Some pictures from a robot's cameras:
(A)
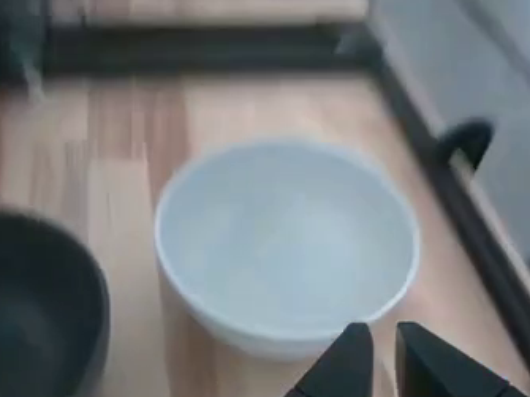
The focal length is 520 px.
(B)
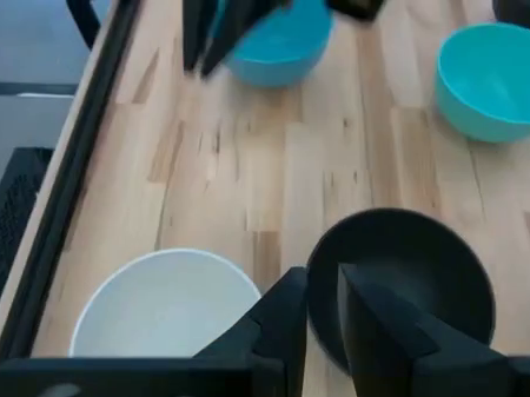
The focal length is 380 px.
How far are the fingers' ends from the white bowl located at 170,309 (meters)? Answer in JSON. {"value_m": 0.274}
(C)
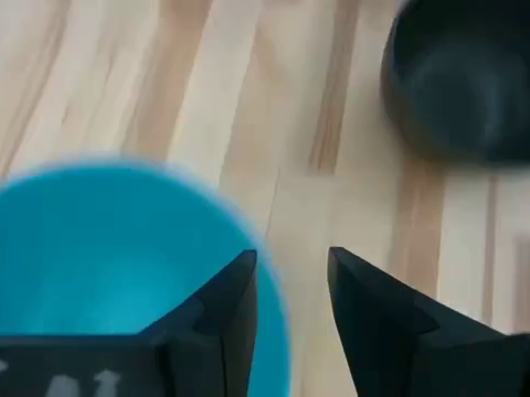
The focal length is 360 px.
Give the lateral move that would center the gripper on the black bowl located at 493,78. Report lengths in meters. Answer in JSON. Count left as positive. {"left_m": -0.182}
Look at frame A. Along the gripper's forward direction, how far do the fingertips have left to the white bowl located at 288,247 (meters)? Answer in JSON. {"value_m": 0.252}
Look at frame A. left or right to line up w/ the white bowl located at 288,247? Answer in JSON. {"value": "left"}
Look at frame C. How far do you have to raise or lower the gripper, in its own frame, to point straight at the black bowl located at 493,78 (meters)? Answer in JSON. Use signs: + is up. {"up_m": 0.053}
